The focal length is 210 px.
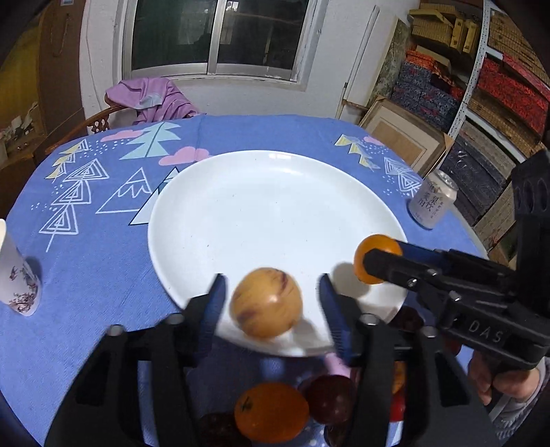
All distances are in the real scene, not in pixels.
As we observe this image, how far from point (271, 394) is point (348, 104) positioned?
1.583m

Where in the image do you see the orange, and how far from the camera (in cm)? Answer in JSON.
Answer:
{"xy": [358, 263], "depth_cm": 14.3}

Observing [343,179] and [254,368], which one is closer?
[254,368]

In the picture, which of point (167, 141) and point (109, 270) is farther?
point (167, 141)

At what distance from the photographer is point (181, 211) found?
0.197 metres

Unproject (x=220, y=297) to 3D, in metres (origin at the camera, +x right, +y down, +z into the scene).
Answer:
(-0.027, 0.038, 0.106)

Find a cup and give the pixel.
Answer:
(17, 279)

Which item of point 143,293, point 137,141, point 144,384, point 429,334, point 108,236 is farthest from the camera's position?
point 137,141

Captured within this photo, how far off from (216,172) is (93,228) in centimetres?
16.9

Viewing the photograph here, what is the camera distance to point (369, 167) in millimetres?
387

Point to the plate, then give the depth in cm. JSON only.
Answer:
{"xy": [275, 213], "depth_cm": 23.7}

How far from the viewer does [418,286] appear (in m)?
0.095

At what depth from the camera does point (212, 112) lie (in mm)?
1102

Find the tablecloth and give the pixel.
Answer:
(86, 292)

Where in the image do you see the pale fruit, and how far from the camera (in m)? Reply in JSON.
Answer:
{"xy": [266, 303], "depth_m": 0.109}

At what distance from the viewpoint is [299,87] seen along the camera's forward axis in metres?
1.134

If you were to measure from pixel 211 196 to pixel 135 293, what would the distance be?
0.437 feet

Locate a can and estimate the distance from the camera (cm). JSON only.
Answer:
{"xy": [432, 203], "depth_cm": 26.2}

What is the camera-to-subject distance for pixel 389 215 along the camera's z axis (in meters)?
0.225

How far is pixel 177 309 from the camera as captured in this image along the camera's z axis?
0.151 metres

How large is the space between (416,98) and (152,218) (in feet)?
5.268

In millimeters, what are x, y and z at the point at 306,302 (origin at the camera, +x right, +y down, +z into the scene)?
(29, 63, 168)

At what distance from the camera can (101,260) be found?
0.525 feet
